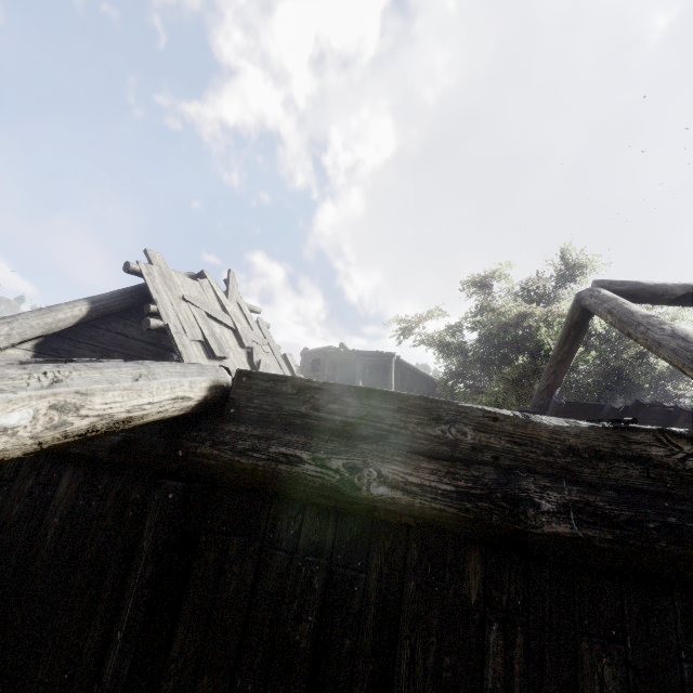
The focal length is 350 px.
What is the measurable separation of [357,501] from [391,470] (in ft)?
0.98

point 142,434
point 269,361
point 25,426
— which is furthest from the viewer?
point 269,361

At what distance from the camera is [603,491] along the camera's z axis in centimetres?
203

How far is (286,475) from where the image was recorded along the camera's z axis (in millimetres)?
2336

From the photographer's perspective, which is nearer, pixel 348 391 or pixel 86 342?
pixel 348 391

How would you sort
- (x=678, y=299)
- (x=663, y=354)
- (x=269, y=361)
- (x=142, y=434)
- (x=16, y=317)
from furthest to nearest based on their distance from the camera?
(x=269, y=361) > (x=678, y=299) > (x=16, y=317) > (x=663, y=354) > (x=142, y=434)

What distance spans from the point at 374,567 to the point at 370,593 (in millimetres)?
144

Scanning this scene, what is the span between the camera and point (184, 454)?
249 cm

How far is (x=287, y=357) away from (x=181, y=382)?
7.25 m

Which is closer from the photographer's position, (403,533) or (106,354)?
(403,533)

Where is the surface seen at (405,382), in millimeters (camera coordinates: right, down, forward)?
(4364, 2683, 25625)

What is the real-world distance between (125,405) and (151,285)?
5.86m

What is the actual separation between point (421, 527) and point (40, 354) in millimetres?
6720

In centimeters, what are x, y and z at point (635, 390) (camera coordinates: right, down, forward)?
(1061, 161, 1273)

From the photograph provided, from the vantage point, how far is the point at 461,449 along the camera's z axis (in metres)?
2.28

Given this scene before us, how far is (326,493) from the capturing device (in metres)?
2.29

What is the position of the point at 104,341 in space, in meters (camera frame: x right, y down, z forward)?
(-4.81, -0.10, 6.89)

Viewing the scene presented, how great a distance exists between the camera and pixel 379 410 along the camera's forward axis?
8.11 feet

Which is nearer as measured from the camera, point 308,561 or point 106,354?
point 308,561

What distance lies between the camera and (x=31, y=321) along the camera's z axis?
5.43m

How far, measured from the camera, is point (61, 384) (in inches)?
62.3

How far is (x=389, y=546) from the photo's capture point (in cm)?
222

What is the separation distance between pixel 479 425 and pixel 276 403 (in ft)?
4.73
